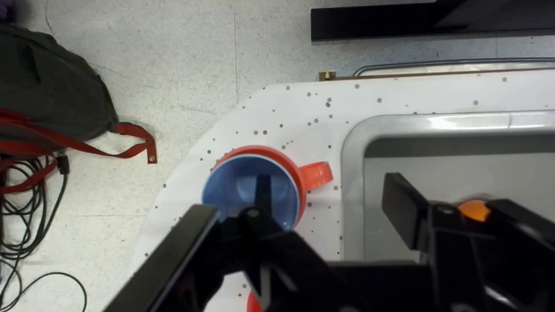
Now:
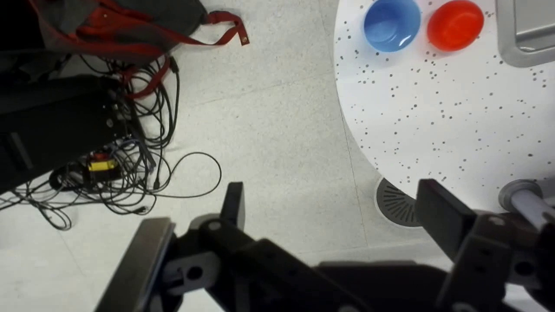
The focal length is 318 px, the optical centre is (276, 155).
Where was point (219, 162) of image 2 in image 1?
[87, 291]
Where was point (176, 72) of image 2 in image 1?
[64, 173]
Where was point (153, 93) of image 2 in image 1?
[30, 191]
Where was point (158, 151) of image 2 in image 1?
[13, 262]
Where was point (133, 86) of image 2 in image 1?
[8, 177]
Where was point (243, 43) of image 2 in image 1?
[149, 161]
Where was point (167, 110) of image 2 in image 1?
[41, 214]
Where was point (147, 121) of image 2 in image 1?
[12, 221]
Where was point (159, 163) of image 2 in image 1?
[10, 277]
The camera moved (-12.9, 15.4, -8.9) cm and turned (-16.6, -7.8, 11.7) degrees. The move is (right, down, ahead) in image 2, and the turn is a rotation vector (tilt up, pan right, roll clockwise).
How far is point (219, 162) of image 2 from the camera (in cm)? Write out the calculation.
Same point in image 1: (87, 291)
Lens distortion: small
With the camera's turn undone = (87, 291) rotated by (16.6, 7.8, -11.7) degrees = (172, 213)
Disparity in y = 213 - 162 = 51 px
Pixels from centre = 213 - 155 = 58 px
Depth = (focal length * move down - pixels from centre * move ahead) / disparity = (318 * 15.4 - 58 * (-8.9)) / 51 = (4897.2 - (-516.2)) / 51 = 5413.4 / 51 = 106.1 cm
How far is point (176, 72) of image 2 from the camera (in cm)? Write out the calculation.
Same point in image 1: (64, 173)
Lens distortion: small
With the camera's turn undone = (64, 173) rotated by (16.6, 7.8, -11.7) degrees = (119, 118)
Disparity in x = 119 - 176 = -57 px
Pixels from centre = 119 - 276 = -157 px
Depth = (focal length * move right - pixels from centre * move ahead) / disparity = (318 * (-12.9) - (-157) * (-8.9)) / (-57) = (-4102.2 - 1397.3) / (-57) = -5499.5 / (-57) = 96.5 cm
